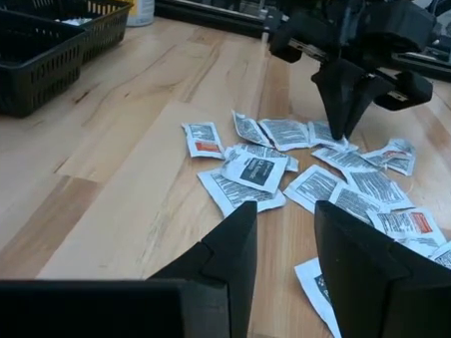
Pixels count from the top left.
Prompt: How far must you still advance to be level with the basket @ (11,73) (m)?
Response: 0.150 m

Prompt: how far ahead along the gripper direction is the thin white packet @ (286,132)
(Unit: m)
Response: 0.232 m

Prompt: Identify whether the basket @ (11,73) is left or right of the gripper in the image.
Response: left

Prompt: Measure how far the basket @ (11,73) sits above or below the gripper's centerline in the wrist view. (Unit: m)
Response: 0.036 m up

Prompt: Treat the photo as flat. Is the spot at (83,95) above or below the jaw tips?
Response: above

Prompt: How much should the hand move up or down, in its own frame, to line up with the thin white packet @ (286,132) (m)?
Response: 0.031 m down

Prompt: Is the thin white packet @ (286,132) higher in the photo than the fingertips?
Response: yes

